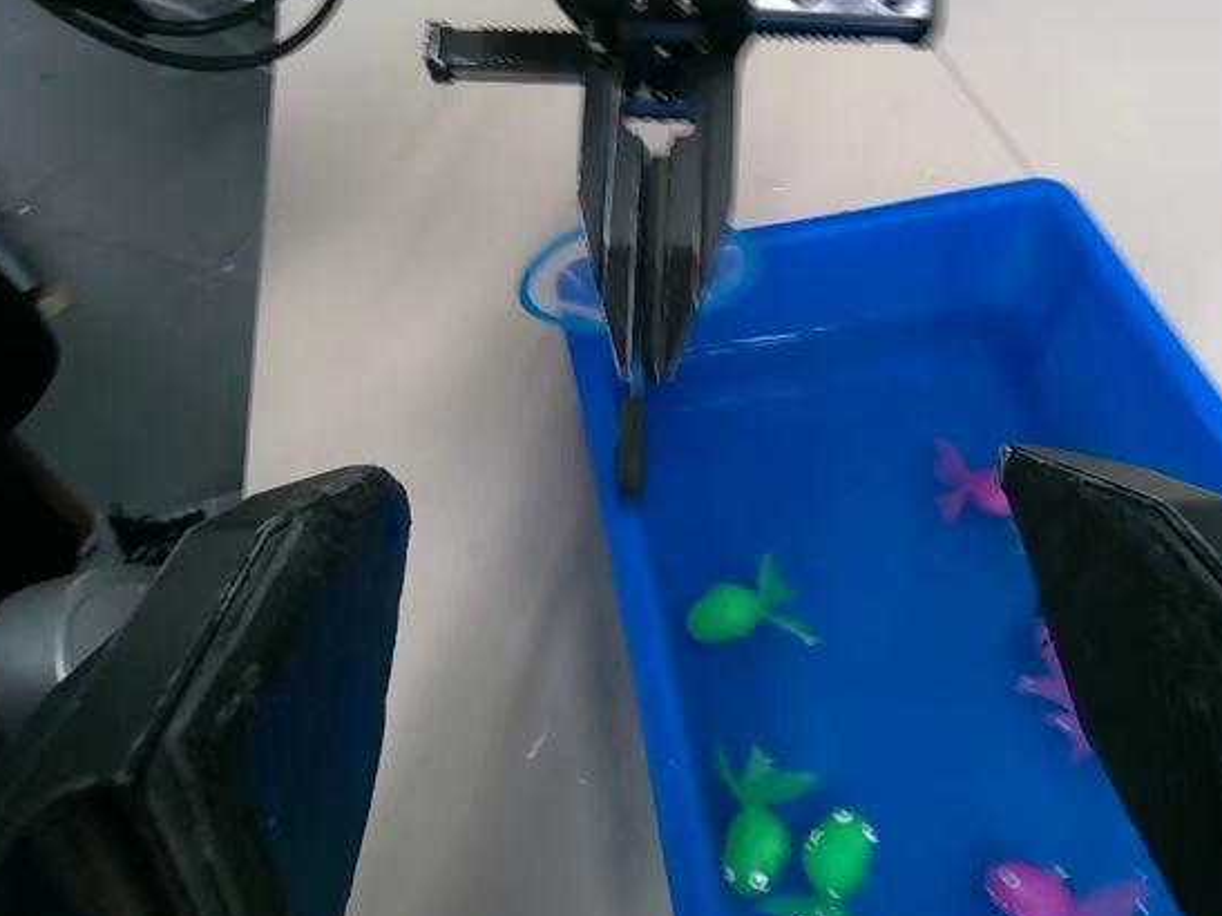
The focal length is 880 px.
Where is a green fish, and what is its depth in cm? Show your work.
Location: (760, 841)
Endpoints: (765, 753), (771, 885)
Apparent size = √((771 - 765)² + (885 - 753)²) = 132 px
Physical size ≈ 3.4 cm
Distance = focal length × physical size / apparent size = 880 × 3.4 / 132 = 22.7 cm
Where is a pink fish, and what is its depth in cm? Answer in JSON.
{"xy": [1033, 897], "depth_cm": 21.8}
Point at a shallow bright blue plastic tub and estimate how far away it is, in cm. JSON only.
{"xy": [977, 320], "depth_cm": 34.0}
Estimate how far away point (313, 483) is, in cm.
8.4
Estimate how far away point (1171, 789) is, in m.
0.070
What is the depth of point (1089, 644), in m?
0.081
